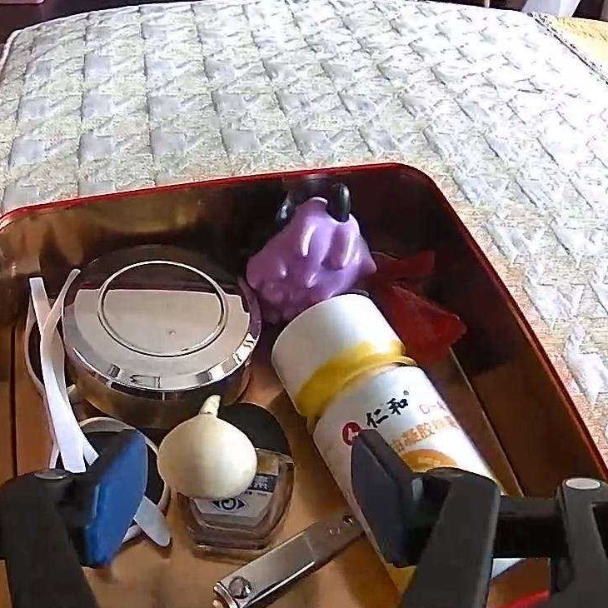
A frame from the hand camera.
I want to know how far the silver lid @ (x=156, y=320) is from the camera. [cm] 22.7 centimetres
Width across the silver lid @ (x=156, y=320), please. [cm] 7.2 centimetres
